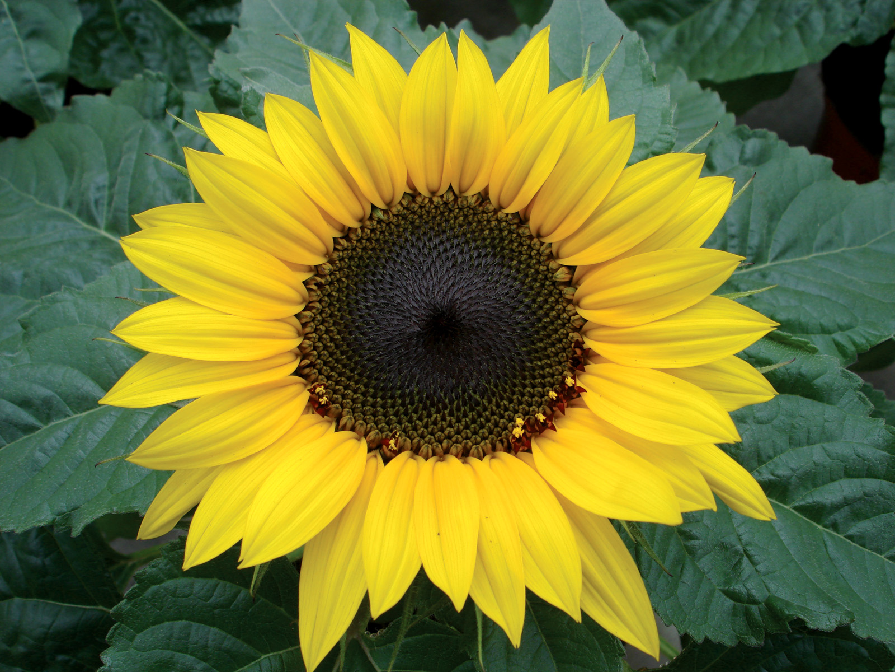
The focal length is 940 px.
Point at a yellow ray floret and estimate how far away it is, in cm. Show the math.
Location: (192, 379)
Edges: (100, 399), (295, 363)
Span in the image = √((295 - 100)² + (399 - 363)²) = 198 px
Actual span ≈ 5.0 cm
Depth = focal length × actual span / span in the image = 940 × 5.0 / 198 = 23.7 cm
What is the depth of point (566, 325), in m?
0.276
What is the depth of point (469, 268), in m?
0.278
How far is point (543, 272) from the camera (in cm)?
27.7
